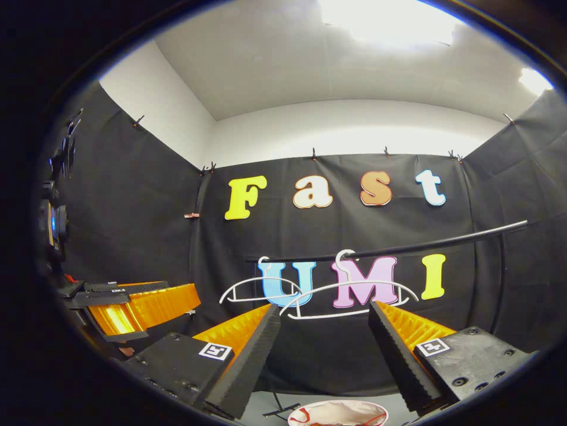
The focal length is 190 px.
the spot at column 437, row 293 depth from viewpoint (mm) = 650
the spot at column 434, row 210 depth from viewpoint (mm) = 834
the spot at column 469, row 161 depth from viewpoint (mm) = 806
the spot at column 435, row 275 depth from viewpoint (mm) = 695
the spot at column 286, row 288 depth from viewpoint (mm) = 915
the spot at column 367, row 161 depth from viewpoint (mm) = 1073
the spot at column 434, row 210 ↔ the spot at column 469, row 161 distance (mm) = 616
